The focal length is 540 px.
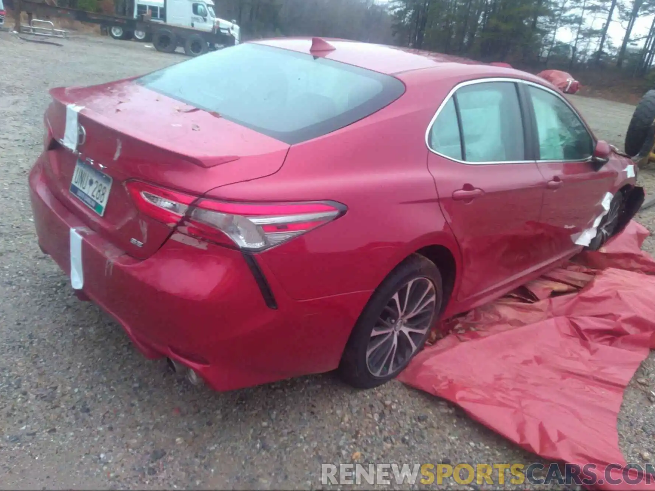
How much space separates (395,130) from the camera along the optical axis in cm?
240

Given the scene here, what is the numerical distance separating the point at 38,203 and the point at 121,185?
2.62 feet

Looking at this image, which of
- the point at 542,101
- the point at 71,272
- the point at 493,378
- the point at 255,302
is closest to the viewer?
the point at 255,302

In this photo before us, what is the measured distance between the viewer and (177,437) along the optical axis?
2327 mm

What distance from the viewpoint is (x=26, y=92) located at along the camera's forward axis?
28.3 ft

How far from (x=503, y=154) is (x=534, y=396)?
1.31 metres

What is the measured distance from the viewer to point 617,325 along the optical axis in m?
3.45

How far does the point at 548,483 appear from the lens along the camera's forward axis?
2384 millimetres

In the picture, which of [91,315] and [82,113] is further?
[91,315]

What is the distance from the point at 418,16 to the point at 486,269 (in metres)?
51.2

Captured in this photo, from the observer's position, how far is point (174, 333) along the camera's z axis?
201cm

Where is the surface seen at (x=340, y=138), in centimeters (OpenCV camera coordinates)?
(5, -44, 222)

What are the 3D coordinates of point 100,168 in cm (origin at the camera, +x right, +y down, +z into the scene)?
(-92, -31, 221)

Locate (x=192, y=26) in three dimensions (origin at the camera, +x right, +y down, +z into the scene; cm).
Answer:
(-730, -1187, 2931)

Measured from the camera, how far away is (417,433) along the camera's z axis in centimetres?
255

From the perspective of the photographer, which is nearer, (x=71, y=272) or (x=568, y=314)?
(x=71, y=272)

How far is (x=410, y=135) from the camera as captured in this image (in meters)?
2.46

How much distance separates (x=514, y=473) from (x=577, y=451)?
291 millimetres

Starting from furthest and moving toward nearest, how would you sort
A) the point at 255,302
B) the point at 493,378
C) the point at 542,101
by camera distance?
the point at 542,101 → the point at 493,378 → the point at 255,302

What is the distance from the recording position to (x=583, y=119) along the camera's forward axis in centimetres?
399

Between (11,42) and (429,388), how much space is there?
1922 cm

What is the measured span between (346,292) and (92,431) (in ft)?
3.97

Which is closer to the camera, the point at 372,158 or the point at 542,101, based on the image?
the point at 372,158
